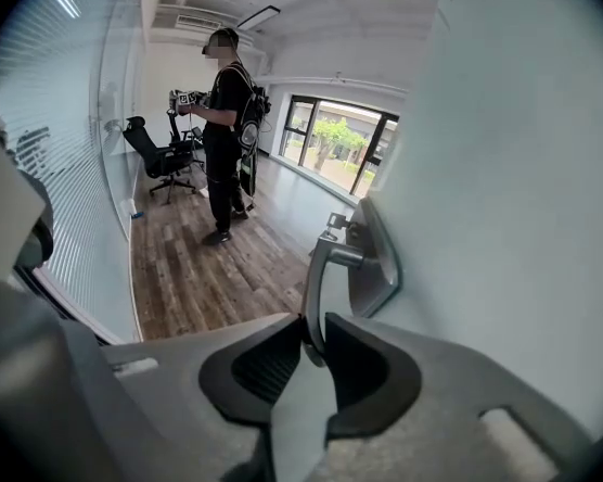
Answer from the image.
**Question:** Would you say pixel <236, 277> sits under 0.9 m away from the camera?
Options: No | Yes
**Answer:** No

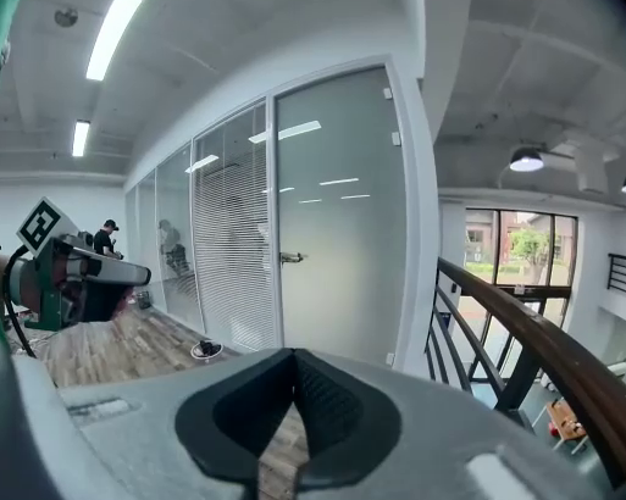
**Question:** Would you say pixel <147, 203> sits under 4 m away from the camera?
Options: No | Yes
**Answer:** Yes

